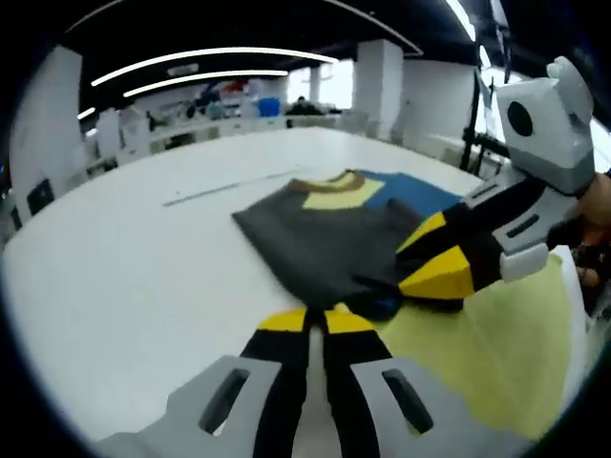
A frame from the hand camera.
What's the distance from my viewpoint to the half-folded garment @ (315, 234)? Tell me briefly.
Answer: Around 188 mm.
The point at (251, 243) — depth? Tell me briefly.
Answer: Roughly 180 mm from the viewpoint.
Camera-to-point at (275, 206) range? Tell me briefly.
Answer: Around 236 mm.
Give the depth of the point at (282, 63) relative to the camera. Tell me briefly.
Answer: About 4745 mm.
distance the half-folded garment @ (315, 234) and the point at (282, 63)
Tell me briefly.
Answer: I get 6781 mm.
